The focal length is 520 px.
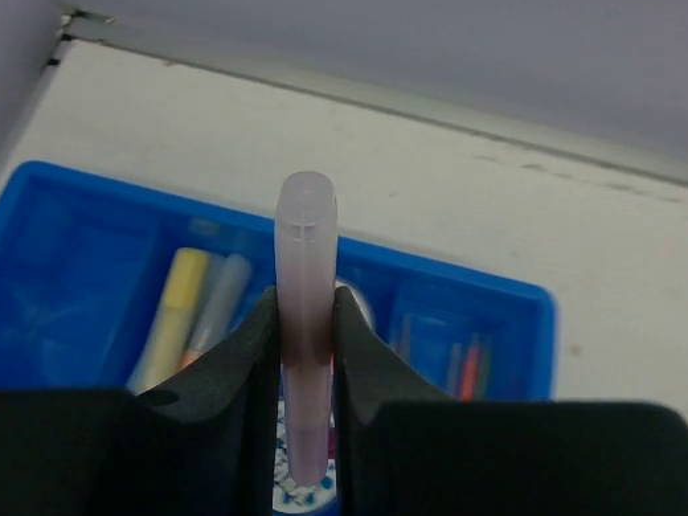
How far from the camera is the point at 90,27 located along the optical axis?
0.472 m

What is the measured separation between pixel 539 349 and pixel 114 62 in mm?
417

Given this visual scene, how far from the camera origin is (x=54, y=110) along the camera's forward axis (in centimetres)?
43.0

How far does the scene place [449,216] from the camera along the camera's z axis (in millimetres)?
414

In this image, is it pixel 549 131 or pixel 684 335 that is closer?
pixel 684 335

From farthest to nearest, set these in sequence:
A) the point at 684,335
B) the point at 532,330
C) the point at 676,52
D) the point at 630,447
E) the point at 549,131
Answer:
the point at 549,131, the point at 684,335, the point at 676,52, the point at 532,330, the point at 630,447

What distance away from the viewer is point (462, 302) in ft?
1.122

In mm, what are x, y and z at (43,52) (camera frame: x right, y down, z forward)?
(-286, -196, 474)

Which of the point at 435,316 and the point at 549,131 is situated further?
the point at 549,131

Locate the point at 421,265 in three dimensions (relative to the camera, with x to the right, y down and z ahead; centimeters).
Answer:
(4.6, 0.4, 31.1)

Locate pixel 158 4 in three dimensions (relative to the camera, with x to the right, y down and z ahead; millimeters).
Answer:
(-163, -223, 440)

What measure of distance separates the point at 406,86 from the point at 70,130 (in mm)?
291

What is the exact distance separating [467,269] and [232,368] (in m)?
0.238

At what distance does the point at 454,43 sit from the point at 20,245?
343mm

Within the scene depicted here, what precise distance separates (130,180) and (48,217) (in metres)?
0.080

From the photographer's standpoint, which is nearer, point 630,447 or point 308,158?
point 630,447

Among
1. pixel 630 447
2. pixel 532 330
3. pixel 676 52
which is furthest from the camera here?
pixel 676 52

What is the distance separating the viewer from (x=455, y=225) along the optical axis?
0.412 metres

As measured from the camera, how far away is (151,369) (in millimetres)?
329

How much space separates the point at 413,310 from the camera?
0.375 metres

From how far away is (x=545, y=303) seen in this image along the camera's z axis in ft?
1.004

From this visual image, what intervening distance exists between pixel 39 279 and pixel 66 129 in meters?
0.144

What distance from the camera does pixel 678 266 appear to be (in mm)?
410
